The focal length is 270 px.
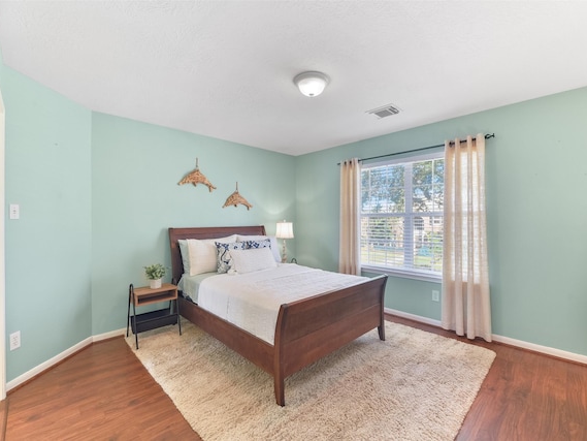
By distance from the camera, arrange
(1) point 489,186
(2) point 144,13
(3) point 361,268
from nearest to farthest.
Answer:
1. (2) point 144,13
2. (1) point 489,186
3. (3) point 361,268

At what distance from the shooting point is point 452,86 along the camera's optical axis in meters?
2.37

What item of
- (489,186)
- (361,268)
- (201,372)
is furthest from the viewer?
(361,268)

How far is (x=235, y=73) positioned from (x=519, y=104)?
9.26ft

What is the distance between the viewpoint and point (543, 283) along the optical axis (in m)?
2.54

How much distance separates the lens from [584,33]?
5.45 ft

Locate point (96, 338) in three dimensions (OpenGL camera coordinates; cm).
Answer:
(-212, -127, -306)

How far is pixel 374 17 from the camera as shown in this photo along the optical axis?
159cm

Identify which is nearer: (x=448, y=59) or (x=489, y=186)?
(x=448, y=59)

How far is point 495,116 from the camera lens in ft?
9.24

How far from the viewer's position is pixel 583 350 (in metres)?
2.33

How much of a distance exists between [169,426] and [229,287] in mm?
1122

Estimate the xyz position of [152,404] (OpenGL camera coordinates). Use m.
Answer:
(-1.01, -1.32, -2.01)

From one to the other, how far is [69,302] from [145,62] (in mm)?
2364

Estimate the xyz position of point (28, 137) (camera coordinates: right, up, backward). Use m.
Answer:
(-2.23, 0.70, -2.41)

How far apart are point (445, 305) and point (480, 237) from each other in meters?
0.88

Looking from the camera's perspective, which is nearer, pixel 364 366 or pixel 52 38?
pixel 52 38

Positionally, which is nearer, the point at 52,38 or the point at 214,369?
the point at 52,38

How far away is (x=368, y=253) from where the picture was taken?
13.2 feet

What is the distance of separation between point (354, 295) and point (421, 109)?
2130 mm

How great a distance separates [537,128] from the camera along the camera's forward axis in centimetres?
256

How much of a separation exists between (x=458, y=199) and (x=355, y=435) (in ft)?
8.30

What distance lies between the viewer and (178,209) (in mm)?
3698
